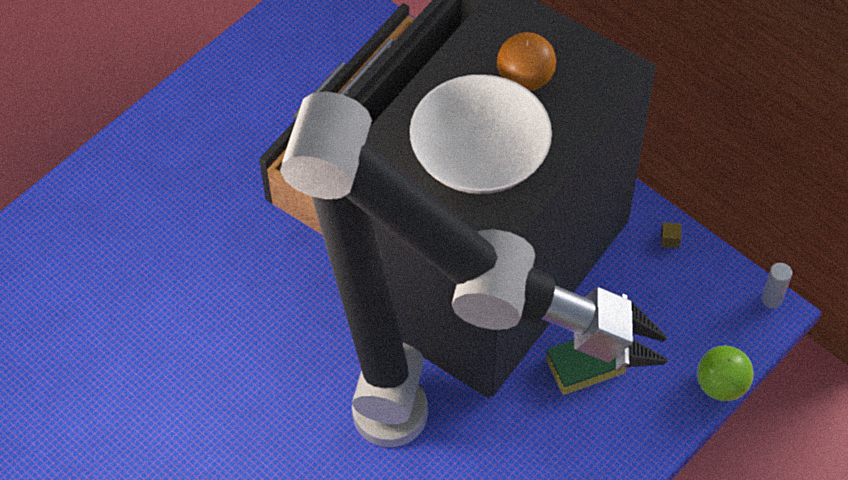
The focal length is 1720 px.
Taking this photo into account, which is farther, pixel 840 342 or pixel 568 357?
pixel 840 342

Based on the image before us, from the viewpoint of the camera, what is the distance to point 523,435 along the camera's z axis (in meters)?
2.585

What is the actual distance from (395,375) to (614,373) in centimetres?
37.7

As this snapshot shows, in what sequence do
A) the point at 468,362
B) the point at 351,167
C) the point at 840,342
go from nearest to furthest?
the point at 351,167 < the point at 468,362 < the point at 840,342

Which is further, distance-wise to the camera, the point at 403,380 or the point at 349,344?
the point at 349,344

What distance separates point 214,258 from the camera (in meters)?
2.751

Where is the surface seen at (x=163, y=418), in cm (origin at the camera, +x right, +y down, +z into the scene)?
(-39.4, 27.0, 260.4)

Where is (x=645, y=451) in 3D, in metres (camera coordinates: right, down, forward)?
(0.331, 0.316, 2.569)

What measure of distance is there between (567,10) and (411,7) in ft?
2.272

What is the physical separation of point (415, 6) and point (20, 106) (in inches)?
36.01

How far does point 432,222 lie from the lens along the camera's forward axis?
6.753 ft

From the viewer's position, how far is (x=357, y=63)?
8.638 feet

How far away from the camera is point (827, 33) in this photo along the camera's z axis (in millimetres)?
2813

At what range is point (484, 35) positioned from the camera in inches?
97.27

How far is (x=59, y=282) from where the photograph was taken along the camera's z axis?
2.730 m

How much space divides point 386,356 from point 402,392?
10.2cm

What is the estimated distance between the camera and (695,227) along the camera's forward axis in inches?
109.22
